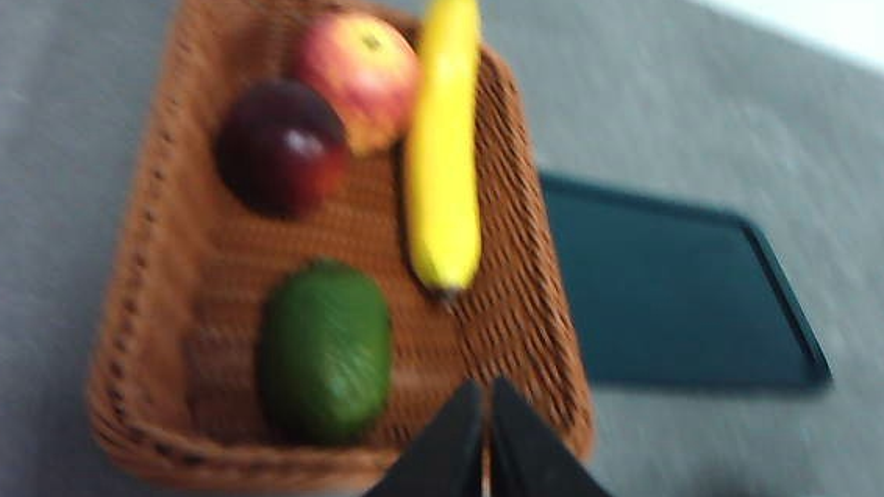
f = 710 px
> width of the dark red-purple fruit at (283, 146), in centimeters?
5.9 centimeters
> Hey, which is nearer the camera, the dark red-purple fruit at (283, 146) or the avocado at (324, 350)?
The avocado
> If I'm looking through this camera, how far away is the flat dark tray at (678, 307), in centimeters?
48.2 centimeters
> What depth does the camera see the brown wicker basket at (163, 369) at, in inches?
10.7 inches
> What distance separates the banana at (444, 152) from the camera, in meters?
0.388 meters
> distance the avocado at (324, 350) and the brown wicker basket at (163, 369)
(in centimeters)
6.1 centimeters
